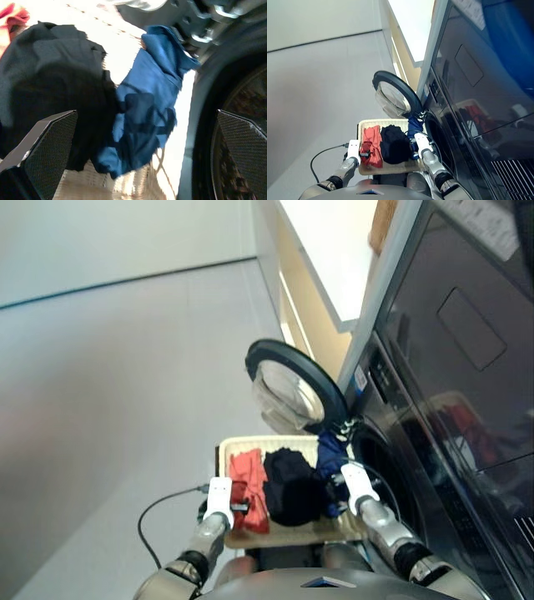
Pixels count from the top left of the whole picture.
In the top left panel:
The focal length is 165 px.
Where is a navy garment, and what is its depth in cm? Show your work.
Location: (146, 116)
Endpoints: (115, 93), (175, 116)
Apparent size = √((175 - 115)² + (116 - 93)²) = 64 px
True size ≈ 11.0 cm
Depth = focal length · true size / apparent size = 165 · 11.0 / 64 = 28.4 cm
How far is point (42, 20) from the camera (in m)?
0.27
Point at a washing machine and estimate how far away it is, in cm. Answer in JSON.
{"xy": [233, 137], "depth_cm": 9.1}
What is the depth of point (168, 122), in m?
0.28
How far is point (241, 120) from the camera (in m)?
0.08
